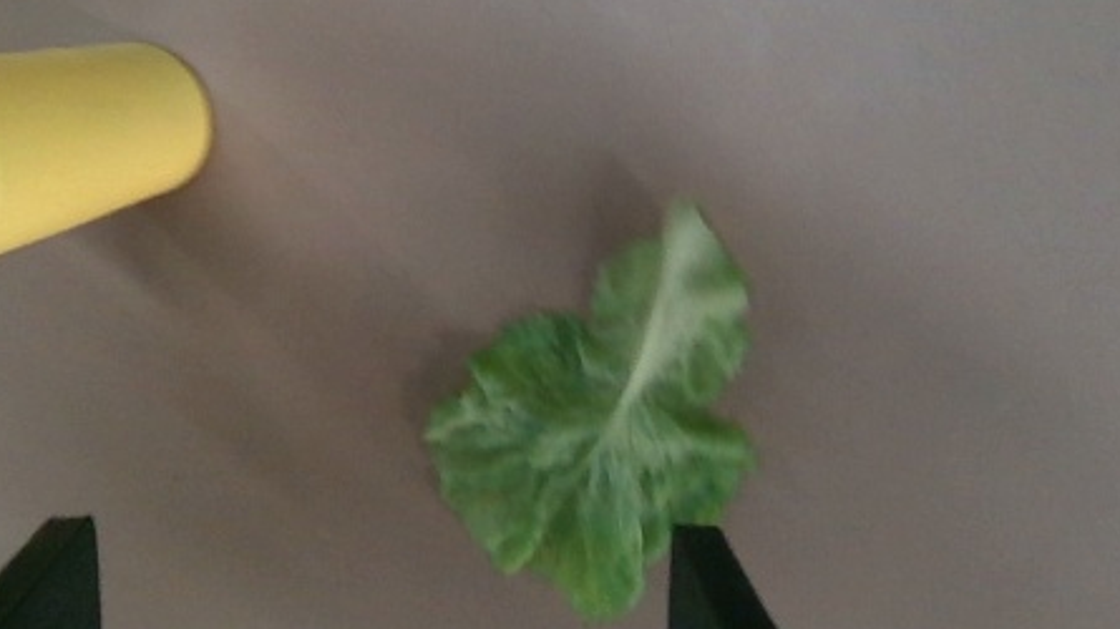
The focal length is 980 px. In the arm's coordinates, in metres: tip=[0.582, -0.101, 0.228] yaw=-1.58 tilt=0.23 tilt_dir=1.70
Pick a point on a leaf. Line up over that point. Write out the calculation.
Leaf: pixel (582, 441)
Where the gripper would land: (555, 260)
Offset right in the picture ≈ 0.013 m
Offset up in the picture ≈ -0.067 m
Picture right, in the arm's axes = (cos(yaw), sin(yaw)) = (cos(-1.58), sin(-1.58)) = (-0.009, -1.000)
Picture up, in the arm's axes = (-sin(yaw), cos(yaw)) = (1.000, -0.009)
Move = offset right · picture right + offset up · picture up = 0.013 · (-0.009, -1.000) + (-0.067) · (1.000, -0.009) = (-0.067, -0.012) m
Goal = tip + move = (0.582, -0.101) + (-0.067, -0.012) = (0.515, -0.113) m
Length of the move = √((-0.067)² + (-0.012)²) = 0.068 m
Lined up already (within 0.02 m)? 0.068 ≥ 0.02, so no
